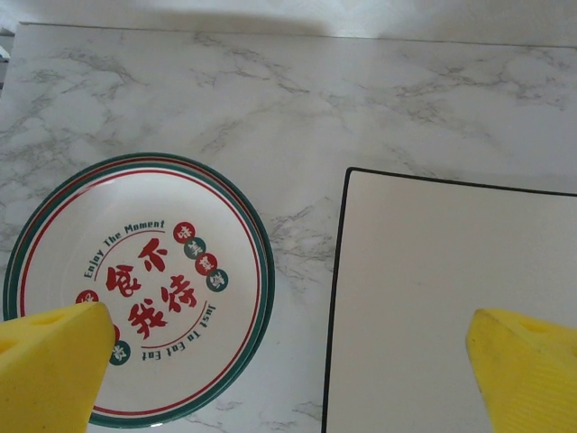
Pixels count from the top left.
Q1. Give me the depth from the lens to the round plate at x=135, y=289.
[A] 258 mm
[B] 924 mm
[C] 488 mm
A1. A

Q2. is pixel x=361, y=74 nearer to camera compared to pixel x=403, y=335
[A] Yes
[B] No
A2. B

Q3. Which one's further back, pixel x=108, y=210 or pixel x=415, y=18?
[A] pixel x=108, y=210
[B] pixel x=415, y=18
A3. B

